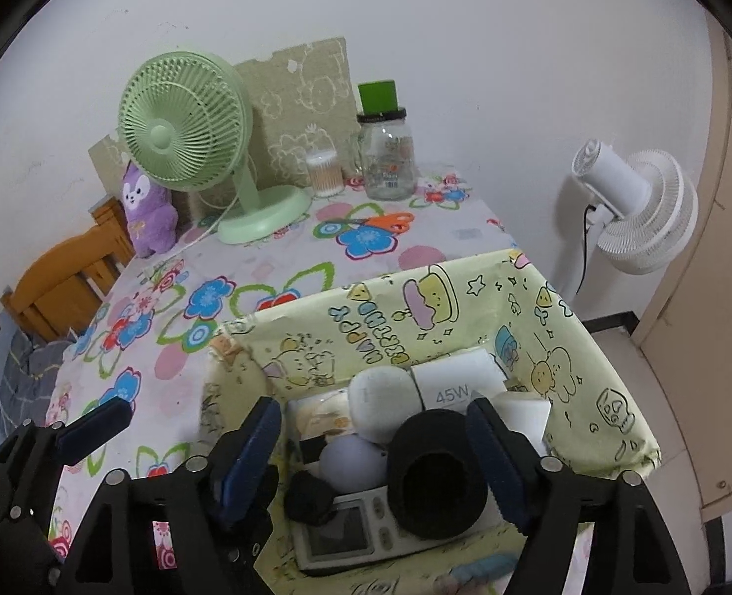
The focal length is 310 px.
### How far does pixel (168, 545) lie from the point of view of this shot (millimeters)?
143 mm

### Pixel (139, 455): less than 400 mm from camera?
Yes

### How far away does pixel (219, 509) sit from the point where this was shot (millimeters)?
57 mm

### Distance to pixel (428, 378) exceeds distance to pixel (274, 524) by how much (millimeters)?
62 mm

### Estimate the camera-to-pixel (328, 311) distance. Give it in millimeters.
170 mm

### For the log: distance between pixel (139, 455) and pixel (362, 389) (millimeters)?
240 mm

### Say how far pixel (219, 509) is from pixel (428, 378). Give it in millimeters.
154 mm

